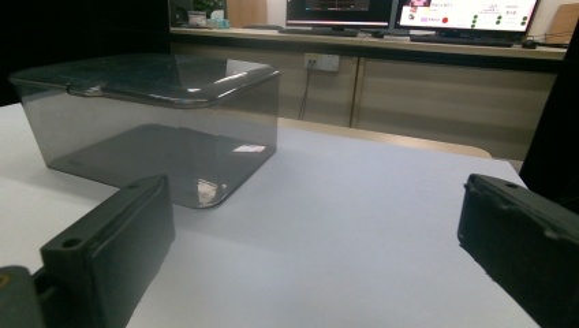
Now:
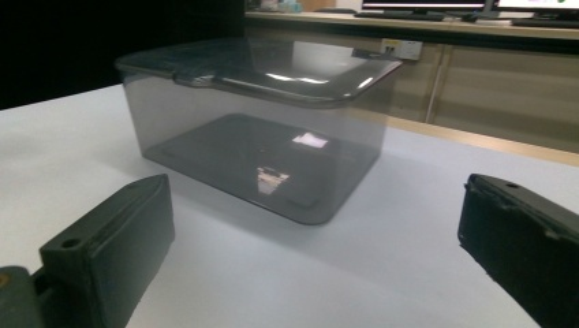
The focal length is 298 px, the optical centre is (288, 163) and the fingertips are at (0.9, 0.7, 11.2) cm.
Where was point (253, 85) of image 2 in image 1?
[136, 92]
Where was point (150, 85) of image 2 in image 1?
[49, 98]
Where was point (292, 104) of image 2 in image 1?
[171, 106]
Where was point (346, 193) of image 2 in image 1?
[238, 182]
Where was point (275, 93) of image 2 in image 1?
[154, 98]
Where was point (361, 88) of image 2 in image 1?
[234, 91]
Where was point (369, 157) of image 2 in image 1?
[263, 153]
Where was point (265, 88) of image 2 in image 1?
[146, 94]
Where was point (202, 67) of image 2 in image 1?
[95, 79]
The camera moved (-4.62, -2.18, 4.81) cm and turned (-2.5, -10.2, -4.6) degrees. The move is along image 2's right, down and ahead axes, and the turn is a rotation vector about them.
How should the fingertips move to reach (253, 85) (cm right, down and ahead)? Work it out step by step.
In image 1: (136, 92)
Lens distortion: small
Without the rotation = (136, 92) rotated by (2.5, 10.2, 4.6) degrees = (203, 74)
Shift in x = 203 - 253 = -50 px
Pixels from centre = 203 - 288 = -85 px
Depth = (focal length * move right - pixels from centre * move ahead) / shift = (298 * (-4.62) - (-85) * 4.81) / (-50) = (-1376.76 - (-408.85)) / (-50) = -967.91 / (-50) = 19.4 cm
Right of the camera = (x - centre x) * depth / focal length = (253 - 288) * 19.4 / 298 = -2.3 cm
Down from the camera = (y - centre y) * depth / focal length = (85 - 163) * 19.4 / 298 = -5.1 cm
Offset = (right, down, depth) - fingertips = (-2.3, -5.1, 19.4) - (0.9, 0.7, 11.2) = (-3.2, -5.8, 8.2) cm
If I closed now, would that point be between the fingertips? no
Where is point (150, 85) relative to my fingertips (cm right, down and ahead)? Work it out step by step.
In image 1: (49, 98)
Lens distortion: small, but there's too little parallax to triangulate reliably
Estimated depth ~ 26.3 cm
Right of the camera = (x - centre x) * depth / focal length = (150 - 288) * 26.3 / 298 = -12.2 cm
Down from the camera = (y - centre y) * depth / focal length = (85 - 163) * 26.3 / 298 = -6.9 cm
Offset = (right, down, depth) - fingertips = (-12.2, -6.9, 26.3) - (0.9, 0.7, 11.2) = (-13.1, -7.6, 15.1) cm
If I closed now, would that point be between the fingertips? no
